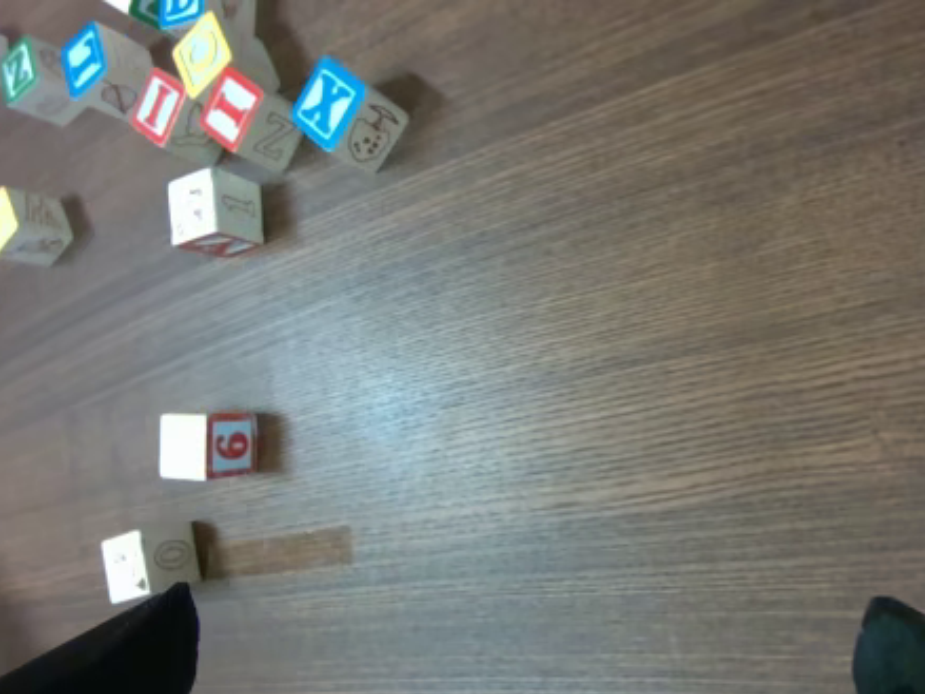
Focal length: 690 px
(1) To bring the letter block located at (207, 441) into the middle of the view after focusing on the airplane cube located at (24, 222), should I tell the operator to pan left or right?
Solution: right
(2) If a robot told to pick up whichever of the airplane cube located at (24, 222) or the letter block located at (207, 441) is on the right grabbed the wrong one, which did it grab?
Solution: the airplane cube
(3) From the point of view of a person staring straight into this camera, is the cream wooden letter cube located at (150, 562) toward their right or left?
Solution: right
